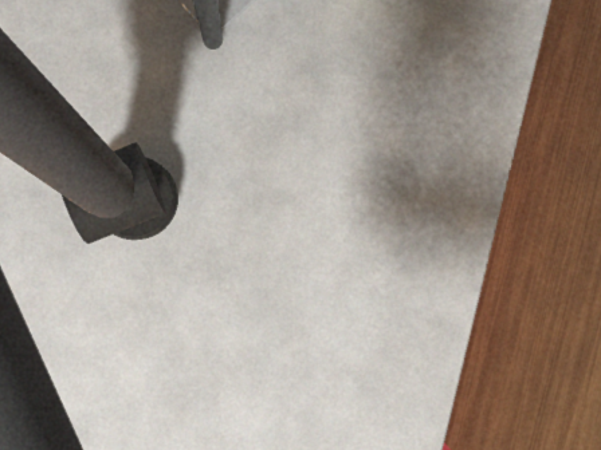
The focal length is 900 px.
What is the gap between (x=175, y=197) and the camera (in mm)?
910

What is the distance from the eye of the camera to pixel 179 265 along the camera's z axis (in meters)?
0.943

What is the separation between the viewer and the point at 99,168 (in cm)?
61.5

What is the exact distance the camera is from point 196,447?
3.097ft

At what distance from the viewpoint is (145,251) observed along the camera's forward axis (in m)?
0.940

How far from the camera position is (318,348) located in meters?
0.951

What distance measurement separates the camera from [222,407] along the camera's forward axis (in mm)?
945

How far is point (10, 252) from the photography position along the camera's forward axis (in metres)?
0.932
